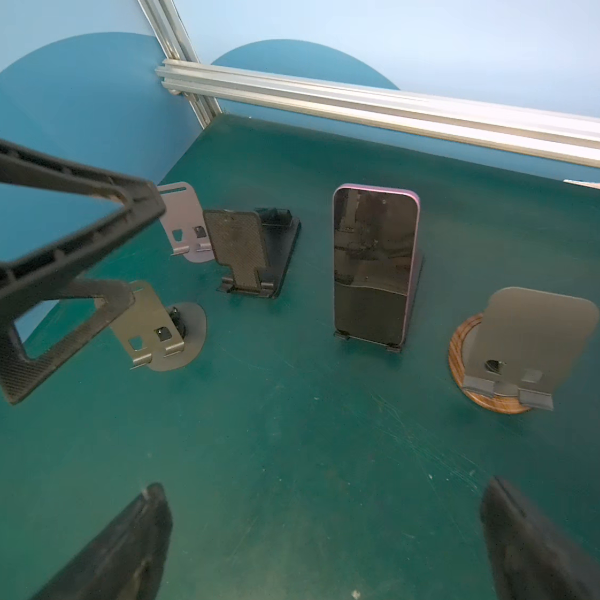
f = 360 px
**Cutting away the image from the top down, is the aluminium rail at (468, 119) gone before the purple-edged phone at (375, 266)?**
yes

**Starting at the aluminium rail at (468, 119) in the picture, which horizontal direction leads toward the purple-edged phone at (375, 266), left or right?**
left

